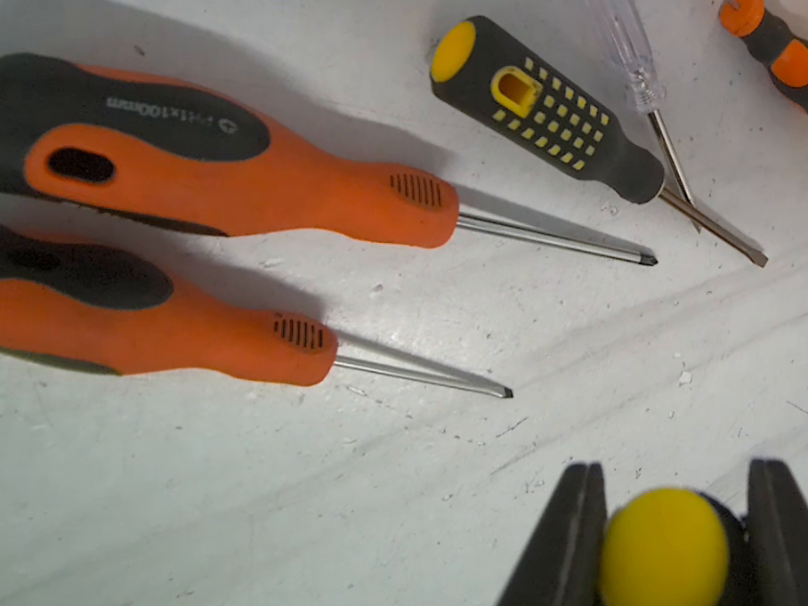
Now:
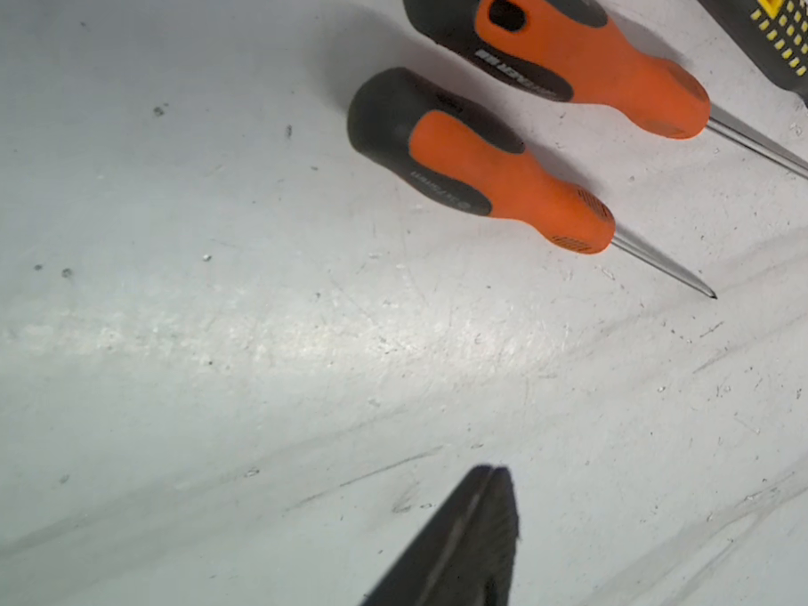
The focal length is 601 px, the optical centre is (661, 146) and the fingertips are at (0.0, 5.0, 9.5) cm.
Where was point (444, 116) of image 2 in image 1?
[14, 282]
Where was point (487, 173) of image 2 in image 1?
[93, 338]
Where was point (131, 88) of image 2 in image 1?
out of view
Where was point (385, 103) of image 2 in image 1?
out of view
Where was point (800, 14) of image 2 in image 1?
[566, 107]
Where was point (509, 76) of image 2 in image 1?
[130, 219]
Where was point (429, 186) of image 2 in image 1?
[17, 356]
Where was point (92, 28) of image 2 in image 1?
out of view
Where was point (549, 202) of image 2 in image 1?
[218, 346]
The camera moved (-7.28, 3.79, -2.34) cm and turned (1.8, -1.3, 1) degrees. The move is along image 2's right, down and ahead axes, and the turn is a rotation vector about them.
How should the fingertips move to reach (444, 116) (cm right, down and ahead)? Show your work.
Match in image 1: (14, 282)
Lens distortion: small
Corrected for the turn = (14, 282) rotated by (-1.8, 1.3, -1) degrees = (40, 310)
Shift in x = 40 − 444 = -404 px
Pixels from centre = 40 − 661 = -621 px
Depth = (focal length × move right − pixels from centre × move ahead) ÷ shift = (601 × (-7.28) − (-621) × (-2.34)) ÷ (-404) = (-4375.28 − 1453.14) ÷ (-404) = -5828.42 ÷ (-404) = 14.4 cm
Right of the camera = (x − centre x) × depth ÷ focal length = (444 − 661) × 14.4 ÷ 601 = -5.2 cm
Down from the camera = (y − centre y) × depth ÷ focal length = (116 − 146) × 14.4 ÷ 601 = -0.7 cm
From the fingertips = (right, down, depth) − fingertips = (-5.2, -0.7, 14.4) − (0.0, 5.0, 9.5) = (-5.2, -5.7, 4.9) cm
Would closing now pinch that exact spot? no
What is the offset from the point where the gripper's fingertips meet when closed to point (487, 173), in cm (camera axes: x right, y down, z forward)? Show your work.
Match in image 1: (93, 338)
Lens distortion: small
Corrected for the turn = (93, 338) rotated by (-1.8, 1.3, -1) degrees = (116, 364)
Shift in x = 116 − 487 = -371 px
Pixels from centre = 116 − 661 = -545 px
Depth = (focal length × move right − pixels from centre × move ahead) ÷ shift = (601 × (-7.28) − (-545) × (-2.34)) ÷ (-371) = (-4375.28 − 1275.3) ÷ (-371) = -5650.58 ÷ (-371) = 15.2 cm
Right of the camera = (x − centre x) × depth ÷ focal length = (487 − 661) × 15.2 ÷ 601 = -4.4 cm
Down from the camera = (y − centre y) × depth ÷ focal length = (173 − 146) × 15.2 ÷ 601 = 0.7 cm
From the fingertips = (right, down, depth) − fingertips = (-4.4, 0.7, 15.2) − (0.0, 5.0, 9.5) = (-4.4, -4.3, 5.7) cm
Would closing now pinch that exact spot? no
